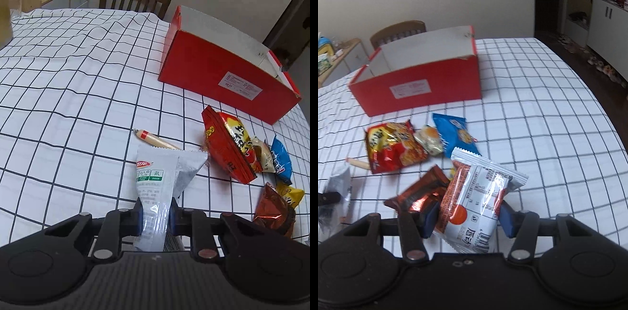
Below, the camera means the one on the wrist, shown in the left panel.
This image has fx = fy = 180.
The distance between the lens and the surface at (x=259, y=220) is 18.4 centimeters.
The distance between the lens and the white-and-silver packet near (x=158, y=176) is 14.3 centimeters.
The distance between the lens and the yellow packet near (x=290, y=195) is 22.6 centimeters.
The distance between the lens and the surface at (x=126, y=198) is 19.6 centimeters.
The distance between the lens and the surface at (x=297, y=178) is 30.2 centimeters.
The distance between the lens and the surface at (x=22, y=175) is 17.0 centimeters.
